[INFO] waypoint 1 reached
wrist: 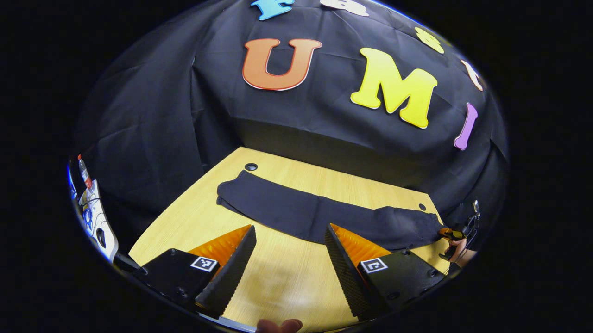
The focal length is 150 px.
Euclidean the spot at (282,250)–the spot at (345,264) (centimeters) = 29.3
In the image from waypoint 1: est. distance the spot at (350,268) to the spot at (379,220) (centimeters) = 47.4
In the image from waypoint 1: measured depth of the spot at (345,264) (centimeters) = 8.1
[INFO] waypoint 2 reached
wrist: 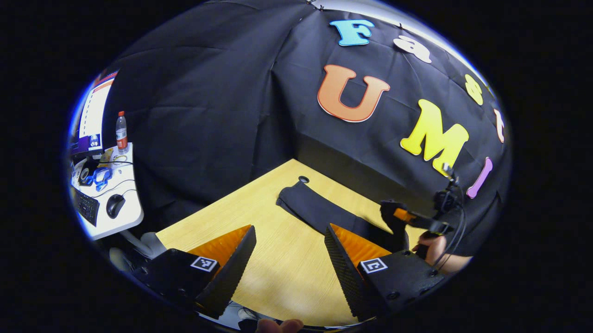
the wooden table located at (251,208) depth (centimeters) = 43.7
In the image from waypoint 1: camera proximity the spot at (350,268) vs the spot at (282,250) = spot at (350,268)
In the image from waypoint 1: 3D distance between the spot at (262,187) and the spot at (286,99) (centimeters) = 38.1
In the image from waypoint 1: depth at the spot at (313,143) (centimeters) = 59.7
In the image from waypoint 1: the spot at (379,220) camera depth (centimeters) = 44.2
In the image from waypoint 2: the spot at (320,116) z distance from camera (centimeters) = 64.8
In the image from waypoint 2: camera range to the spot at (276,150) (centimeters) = 86.4
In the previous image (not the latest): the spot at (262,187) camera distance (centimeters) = 49.9
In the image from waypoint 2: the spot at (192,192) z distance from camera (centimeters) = 74.5
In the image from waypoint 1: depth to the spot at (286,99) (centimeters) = 50.1
